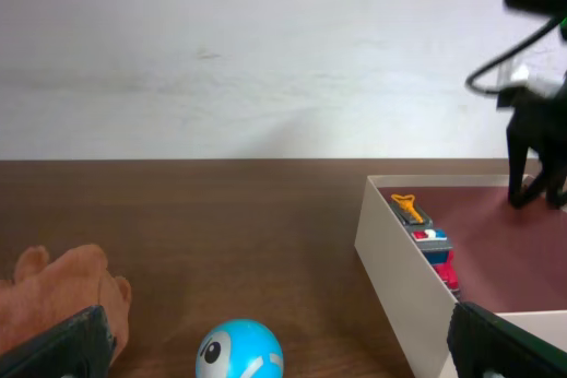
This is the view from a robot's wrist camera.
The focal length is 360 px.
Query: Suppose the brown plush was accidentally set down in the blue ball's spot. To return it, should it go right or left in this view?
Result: Left.
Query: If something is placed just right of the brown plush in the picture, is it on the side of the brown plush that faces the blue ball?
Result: Yes.
